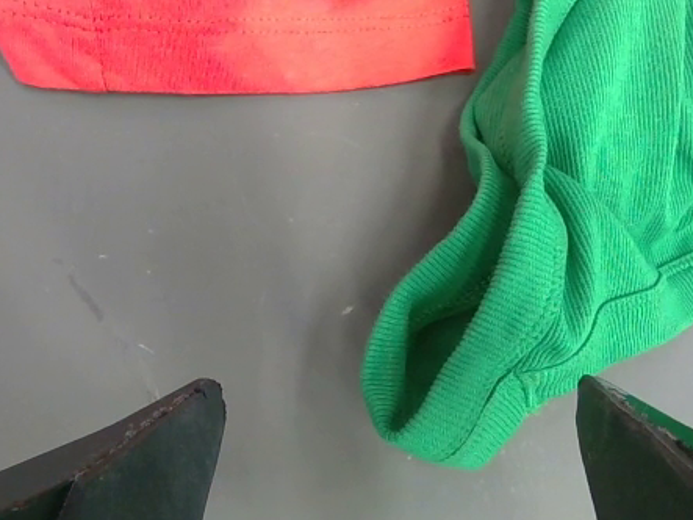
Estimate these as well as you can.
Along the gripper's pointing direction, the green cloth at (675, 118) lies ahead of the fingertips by 9 cm.
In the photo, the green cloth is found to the right of the gripper.
